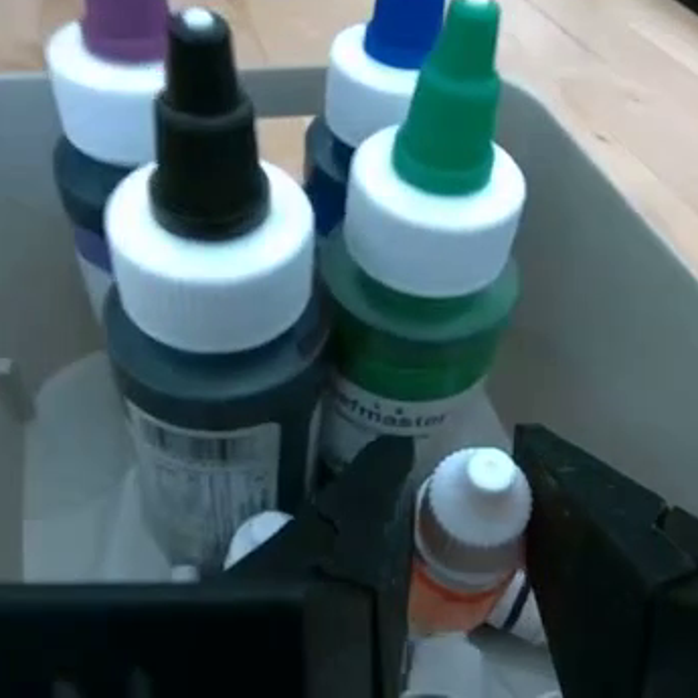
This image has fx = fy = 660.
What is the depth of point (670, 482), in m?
0.132
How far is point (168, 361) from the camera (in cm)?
9.2
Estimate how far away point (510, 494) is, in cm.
8.9
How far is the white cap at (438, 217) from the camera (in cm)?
10.2
